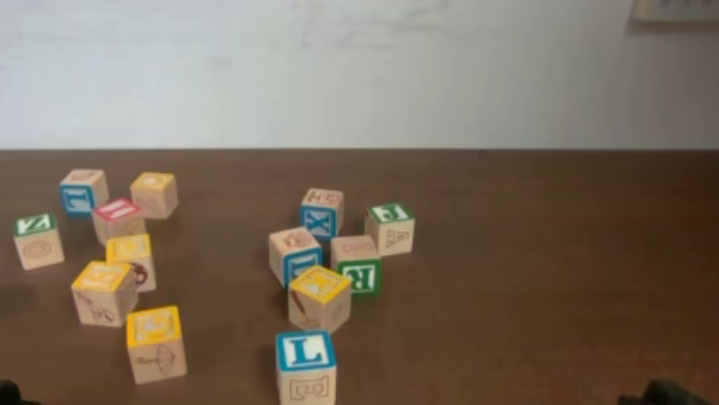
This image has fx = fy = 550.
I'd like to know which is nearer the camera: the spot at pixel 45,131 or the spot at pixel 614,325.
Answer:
Checking the spot at pixel 45,131 against the spot at pixel 614,325, the one with less depth is the spot at pixel 614,325.
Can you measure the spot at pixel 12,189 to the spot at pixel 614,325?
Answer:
In the real scene, the spot at pixel 12,189 and the spot at pixel 614,325 are separated by 0.543 m, point to point.
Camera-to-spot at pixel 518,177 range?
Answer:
The camera's distance to the spot at pixel 518,177 comes out to 0.592 m.
